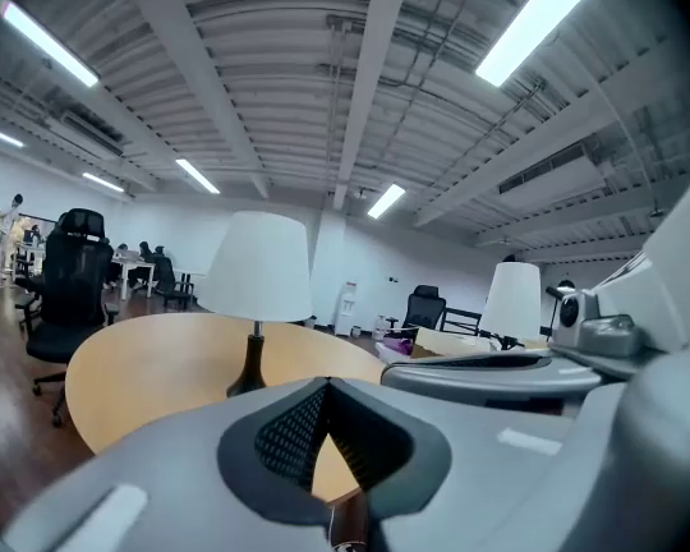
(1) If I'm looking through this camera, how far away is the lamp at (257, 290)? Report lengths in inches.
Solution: about 10.3 in
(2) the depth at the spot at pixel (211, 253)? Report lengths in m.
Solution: about 3.837 m
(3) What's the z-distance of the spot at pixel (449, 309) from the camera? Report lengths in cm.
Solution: about 304.2 cm
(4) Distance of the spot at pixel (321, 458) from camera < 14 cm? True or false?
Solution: false
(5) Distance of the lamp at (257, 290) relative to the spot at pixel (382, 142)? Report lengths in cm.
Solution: about 289.0 cm
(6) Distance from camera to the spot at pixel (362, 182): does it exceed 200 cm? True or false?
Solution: true
